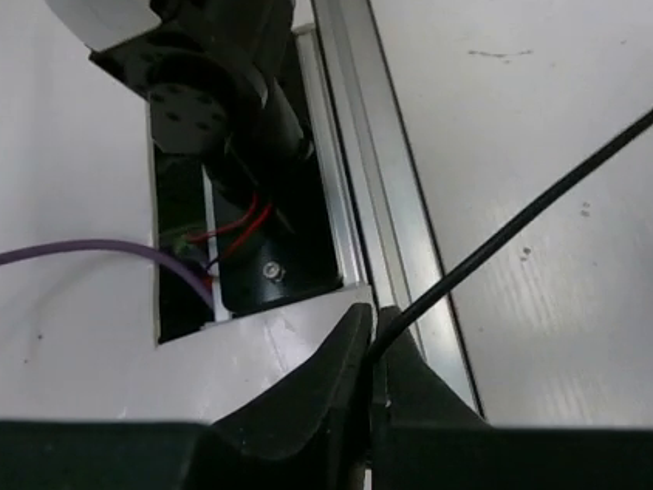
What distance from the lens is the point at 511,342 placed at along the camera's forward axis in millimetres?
305

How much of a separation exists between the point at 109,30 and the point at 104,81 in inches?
9.22

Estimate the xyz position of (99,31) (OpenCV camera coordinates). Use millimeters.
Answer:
(-92, -87, 259)

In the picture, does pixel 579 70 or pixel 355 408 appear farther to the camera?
pixel 579 70

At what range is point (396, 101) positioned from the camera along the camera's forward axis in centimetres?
39.3

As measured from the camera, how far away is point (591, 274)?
1.006ft

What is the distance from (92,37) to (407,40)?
21.7cm

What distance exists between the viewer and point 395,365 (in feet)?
0.333

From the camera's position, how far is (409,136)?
377mm

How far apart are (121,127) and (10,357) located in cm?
16.9

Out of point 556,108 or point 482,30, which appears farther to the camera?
point 482,30

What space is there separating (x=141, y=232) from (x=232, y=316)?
3.72 inches

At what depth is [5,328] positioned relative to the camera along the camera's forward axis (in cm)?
40.6

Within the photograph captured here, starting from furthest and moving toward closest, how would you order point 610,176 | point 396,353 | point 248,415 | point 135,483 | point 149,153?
point 149,153 → point 610,176 → point 396,353 → point 248,415 → point 135,483

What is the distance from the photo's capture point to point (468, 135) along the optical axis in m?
0.364

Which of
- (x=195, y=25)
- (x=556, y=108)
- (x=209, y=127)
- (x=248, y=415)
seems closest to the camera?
(x=248, y=415)

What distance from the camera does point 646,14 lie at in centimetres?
36.2

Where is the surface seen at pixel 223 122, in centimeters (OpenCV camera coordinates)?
(-4.8, -5.7, 29.2)

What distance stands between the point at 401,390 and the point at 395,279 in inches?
9.91

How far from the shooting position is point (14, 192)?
17.87 inches

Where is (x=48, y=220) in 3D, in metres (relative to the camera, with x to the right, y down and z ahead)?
(-0.186, -0.017, 0.434)

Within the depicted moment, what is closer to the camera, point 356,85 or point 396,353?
point 396,353

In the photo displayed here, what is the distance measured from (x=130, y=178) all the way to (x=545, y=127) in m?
0.274
